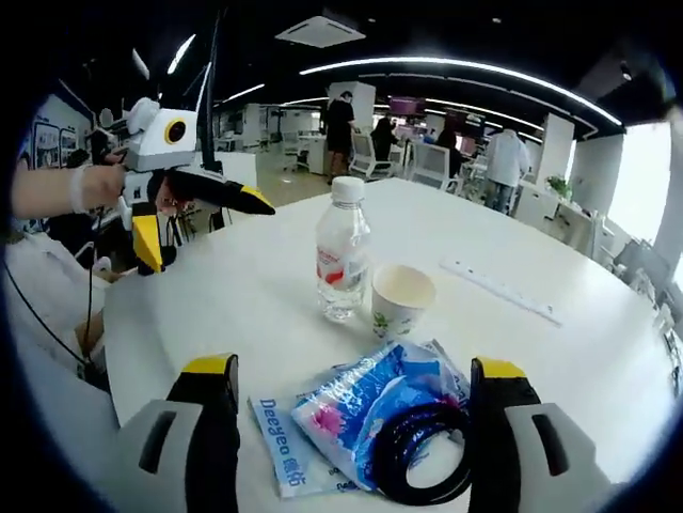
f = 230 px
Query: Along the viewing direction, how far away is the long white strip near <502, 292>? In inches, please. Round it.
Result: 14 in from the camera.
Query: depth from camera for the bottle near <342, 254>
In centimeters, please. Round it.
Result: Around 22 cm.
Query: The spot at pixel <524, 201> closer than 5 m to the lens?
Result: yes
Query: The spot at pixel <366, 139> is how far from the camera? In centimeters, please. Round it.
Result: The depth is 246 cm.
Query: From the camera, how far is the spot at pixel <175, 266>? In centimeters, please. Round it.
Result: Somewhere near 35 cm.
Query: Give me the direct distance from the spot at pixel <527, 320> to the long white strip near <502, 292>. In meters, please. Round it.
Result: Approximately 0.08 m.
